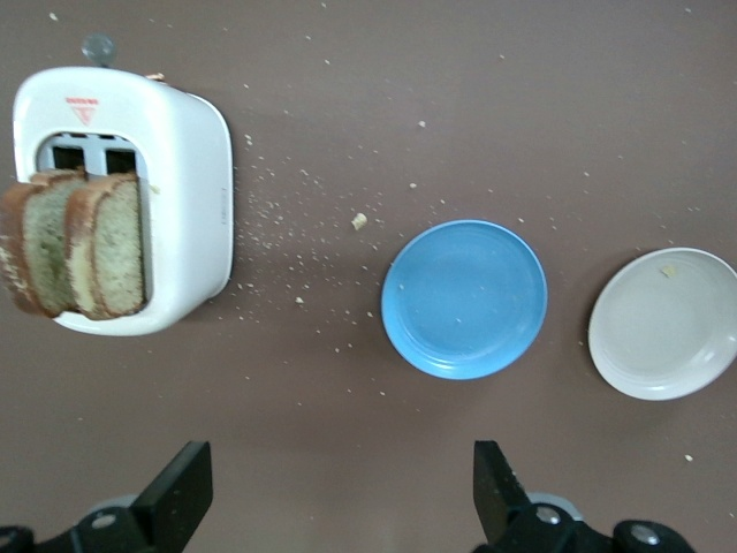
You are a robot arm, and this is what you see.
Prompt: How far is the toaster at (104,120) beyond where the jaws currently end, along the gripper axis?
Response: about 19.7 cm

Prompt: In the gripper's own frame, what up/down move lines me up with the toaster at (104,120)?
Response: 17.2 cm up

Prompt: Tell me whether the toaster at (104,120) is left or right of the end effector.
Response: left

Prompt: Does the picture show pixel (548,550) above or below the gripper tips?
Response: below

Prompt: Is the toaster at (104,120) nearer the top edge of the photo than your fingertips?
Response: yes

